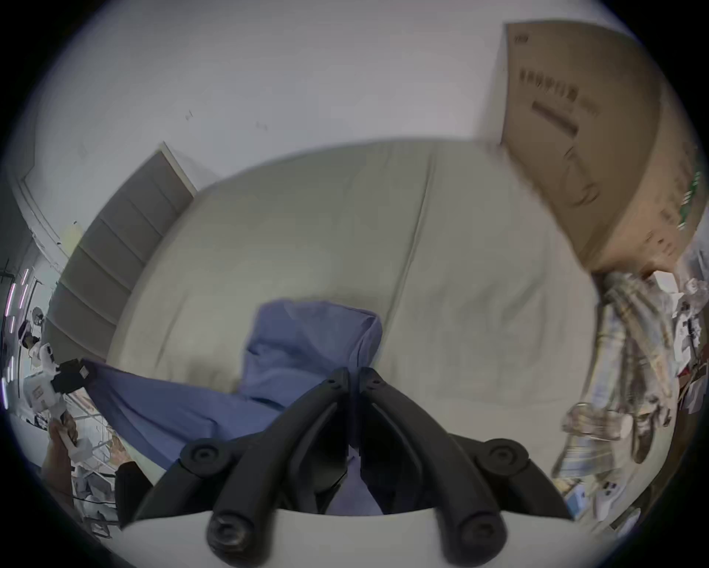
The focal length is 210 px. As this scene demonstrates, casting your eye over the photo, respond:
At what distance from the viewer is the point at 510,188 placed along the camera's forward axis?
1.292 feet

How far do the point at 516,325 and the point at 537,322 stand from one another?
0.133 feet

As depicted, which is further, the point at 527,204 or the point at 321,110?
the point at 321,110

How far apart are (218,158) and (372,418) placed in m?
1.149

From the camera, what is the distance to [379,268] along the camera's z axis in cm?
34.3

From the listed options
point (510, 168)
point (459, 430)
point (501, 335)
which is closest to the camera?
point (459, 430)

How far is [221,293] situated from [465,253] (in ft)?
1.600

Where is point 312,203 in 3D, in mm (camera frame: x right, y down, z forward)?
(-104, -202, 490)

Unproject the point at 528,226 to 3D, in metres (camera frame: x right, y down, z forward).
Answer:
(0.361, -0.121, 0.326)

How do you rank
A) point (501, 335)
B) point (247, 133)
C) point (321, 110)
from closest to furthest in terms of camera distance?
point (501, 335) < point (321, 110) < point (247, 133)

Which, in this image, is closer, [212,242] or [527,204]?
[527,204]

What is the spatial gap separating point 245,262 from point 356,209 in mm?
274

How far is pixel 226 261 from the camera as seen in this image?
0.448 meters

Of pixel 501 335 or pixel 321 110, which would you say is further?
pixel 321 110

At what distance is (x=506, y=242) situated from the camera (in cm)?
31.8

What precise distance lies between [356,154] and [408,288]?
0.538m

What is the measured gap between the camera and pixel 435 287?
30.4 cm

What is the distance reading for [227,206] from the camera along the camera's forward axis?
2.054ft

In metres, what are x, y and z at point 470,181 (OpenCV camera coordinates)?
(0.287, -0.255, 0.428)

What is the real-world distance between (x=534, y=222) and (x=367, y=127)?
626 millimetres

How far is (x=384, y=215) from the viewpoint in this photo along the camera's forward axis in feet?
1.345

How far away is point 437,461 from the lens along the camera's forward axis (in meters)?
0.042

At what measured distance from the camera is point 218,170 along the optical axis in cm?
80.6
